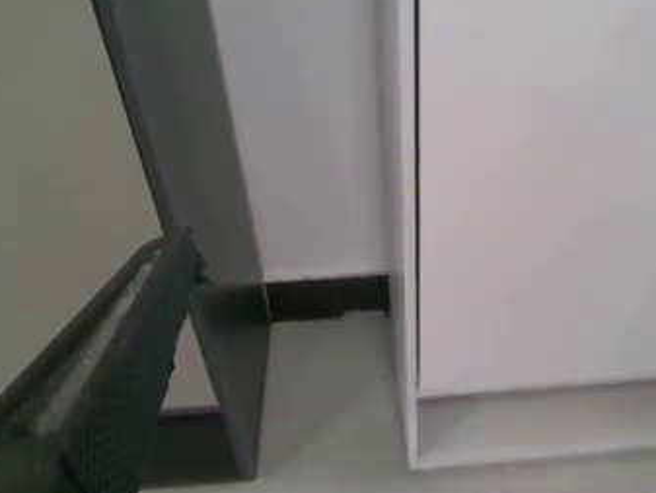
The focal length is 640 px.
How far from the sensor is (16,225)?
20.54 inches

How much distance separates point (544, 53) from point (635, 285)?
0.254 metres

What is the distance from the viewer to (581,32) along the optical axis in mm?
421

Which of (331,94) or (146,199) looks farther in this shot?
(331,94)

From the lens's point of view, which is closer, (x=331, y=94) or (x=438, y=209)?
(x=438, y=209)

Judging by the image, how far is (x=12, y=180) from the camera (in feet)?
1.629

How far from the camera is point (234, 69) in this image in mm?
721

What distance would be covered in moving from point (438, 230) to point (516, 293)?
0.350ft

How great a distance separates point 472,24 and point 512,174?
127 mm

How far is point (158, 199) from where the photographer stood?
1.659ft

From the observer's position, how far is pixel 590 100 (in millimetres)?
453

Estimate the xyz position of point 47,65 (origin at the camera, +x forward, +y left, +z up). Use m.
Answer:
(0.441, 0.183, 0.119)

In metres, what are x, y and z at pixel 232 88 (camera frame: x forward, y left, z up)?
(0.734, 0.105, 0.176)

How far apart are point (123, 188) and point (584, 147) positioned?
0.354 metres

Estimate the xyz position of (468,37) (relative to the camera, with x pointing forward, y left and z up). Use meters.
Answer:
(0.429, -0.095, 0.141)

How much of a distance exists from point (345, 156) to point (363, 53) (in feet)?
0.434

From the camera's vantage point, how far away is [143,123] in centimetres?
46.7

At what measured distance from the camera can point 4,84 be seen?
450 millimetres

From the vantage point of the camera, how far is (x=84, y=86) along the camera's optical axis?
0.450 m

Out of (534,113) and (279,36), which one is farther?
(279,36)

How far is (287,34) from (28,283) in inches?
14.12
